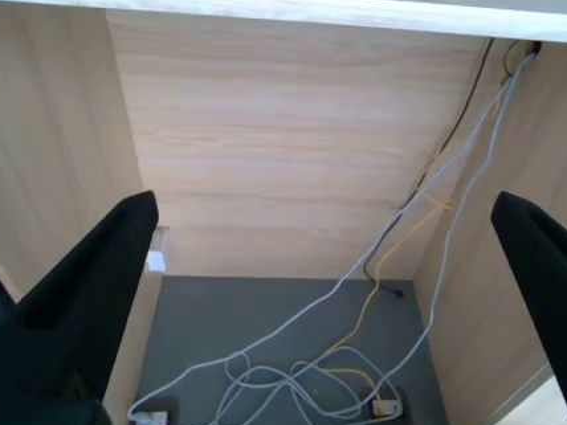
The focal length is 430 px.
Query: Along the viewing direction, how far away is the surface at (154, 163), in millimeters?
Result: about 1027 mm
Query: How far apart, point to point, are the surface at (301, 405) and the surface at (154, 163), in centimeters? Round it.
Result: about 71 cm
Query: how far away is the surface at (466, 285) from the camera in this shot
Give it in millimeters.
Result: about 1036 mm
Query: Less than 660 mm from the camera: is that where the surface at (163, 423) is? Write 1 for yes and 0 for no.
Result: 0
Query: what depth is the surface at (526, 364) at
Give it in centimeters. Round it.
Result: about 81 cm
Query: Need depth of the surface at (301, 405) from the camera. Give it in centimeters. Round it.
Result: about 112 cm
